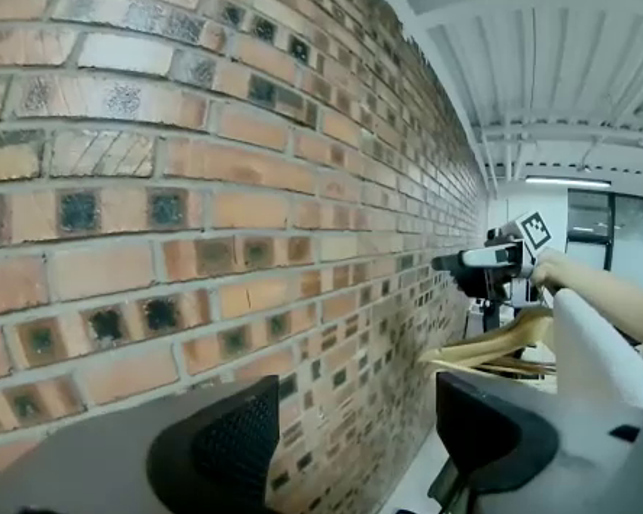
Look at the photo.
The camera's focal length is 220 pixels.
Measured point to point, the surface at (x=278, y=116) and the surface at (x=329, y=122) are 0.117 m apart.
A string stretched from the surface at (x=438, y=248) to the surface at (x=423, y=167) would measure 0.399 m.
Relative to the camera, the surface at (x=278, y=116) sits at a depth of 0.315 m.
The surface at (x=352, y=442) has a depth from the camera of 0.536 m.
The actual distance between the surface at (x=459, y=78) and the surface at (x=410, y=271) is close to 1.779 m.
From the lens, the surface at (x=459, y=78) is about 1.273 m away.
